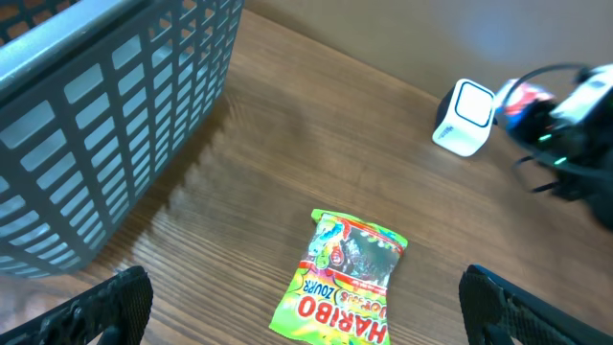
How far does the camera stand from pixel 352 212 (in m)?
0.465

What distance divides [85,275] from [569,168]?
54.7cm

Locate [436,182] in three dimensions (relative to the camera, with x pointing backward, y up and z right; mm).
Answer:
(-551, -17, 228)

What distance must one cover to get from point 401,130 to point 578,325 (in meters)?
0.567

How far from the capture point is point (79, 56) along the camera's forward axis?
0.157m

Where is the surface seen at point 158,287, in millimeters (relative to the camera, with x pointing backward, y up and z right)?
(-339, -125, -164)

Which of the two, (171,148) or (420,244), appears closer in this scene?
(171,148)

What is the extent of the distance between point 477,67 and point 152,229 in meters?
0.655

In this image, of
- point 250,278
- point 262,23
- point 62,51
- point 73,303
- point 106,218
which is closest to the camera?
point 73,303

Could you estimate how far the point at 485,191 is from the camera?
0.575 m

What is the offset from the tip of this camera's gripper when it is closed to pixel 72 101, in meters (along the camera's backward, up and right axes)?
(-0.075, 0.073, -0.129)

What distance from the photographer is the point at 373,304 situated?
358mm

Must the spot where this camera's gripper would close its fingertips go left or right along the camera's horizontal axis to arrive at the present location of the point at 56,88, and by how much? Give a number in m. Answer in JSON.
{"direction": "left", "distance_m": 0.125}

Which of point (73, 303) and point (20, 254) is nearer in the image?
point (73, 303)

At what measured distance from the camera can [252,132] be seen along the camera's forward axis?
495mm

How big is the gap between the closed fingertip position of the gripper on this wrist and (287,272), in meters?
0.308

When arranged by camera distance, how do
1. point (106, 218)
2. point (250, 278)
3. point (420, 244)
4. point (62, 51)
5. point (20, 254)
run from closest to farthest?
point (62, 51)
point (20, 254)
point (106, 218)
point (250, 278)
point (420, 244)

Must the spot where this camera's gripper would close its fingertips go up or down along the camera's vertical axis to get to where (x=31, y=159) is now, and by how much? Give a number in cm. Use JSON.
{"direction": "up", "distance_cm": 4.1}

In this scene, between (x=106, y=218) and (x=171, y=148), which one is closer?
(x=106, y=218)

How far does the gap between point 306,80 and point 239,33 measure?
17.0 cm

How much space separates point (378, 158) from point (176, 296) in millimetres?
373

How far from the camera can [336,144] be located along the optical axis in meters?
0.533

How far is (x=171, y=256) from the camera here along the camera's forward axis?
360 mm

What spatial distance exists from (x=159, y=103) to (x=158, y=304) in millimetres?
211

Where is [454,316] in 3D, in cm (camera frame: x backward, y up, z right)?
(-41.9, -19.5, 19.9)

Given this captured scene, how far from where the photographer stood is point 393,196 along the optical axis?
0.504 m

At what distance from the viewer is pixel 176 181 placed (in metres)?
0.412
